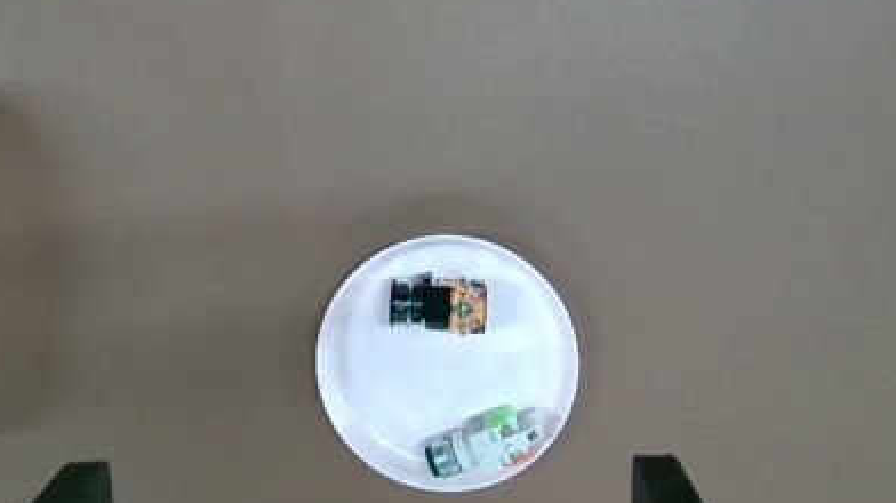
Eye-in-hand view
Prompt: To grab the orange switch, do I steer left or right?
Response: Right

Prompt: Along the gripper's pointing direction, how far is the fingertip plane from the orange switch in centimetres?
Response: 43.1 cm

